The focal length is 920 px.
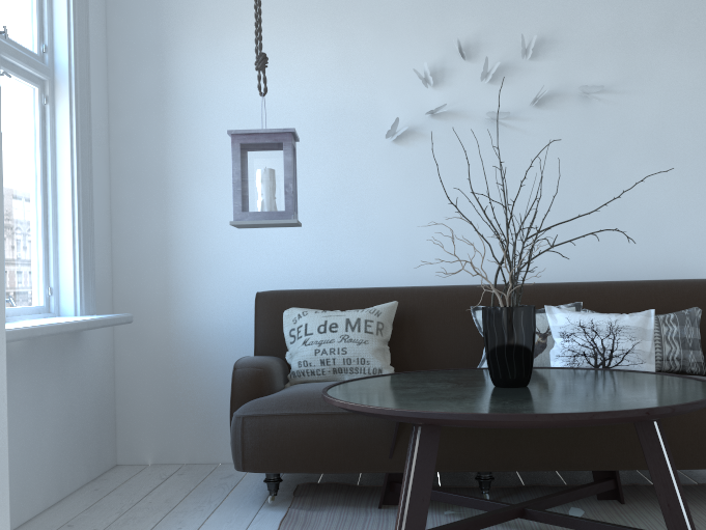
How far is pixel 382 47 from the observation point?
4435mm

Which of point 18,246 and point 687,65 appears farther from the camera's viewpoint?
point 687,65

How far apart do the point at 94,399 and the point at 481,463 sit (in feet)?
6.08

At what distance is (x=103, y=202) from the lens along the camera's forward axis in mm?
4404

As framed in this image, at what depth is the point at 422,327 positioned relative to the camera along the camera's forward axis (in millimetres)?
4127

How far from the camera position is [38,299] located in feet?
12.5

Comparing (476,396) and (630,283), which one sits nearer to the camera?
(476,396)

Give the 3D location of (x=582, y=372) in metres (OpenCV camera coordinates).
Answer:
(0.86, 0.41, 3.47)

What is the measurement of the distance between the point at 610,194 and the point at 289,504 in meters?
2.08

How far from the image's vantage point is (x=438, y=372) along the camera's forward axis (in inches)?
142

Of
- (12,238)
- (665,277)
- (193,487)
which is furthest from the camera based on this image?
(665,277)

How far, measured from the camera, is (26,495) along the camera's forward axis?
3444 mm

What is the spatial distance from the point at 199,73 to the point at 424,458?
253cm

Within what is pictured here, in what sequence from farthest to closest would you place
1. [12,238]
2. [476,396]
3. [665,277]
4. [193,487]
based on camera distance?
[665,277] > [193,487] > [12,238] > [476,396]

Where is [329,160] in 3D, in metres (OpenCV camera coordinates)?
(-0.12, -0.51, 4.44)

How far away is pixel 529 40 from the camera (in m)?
4.39

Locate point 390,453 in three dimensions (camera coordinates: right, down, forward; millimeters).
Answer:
(138, 701, 3412)

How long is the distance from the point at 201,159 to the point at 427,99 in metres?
1.13

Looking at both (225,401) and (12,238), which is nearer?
(12,238)

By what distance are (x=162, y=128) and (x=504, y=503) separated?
249 centimetres

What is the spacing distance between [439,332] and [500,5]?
1.60m

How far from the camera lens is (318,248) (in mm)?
4437

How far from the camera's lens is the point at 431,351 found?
13.5 feet
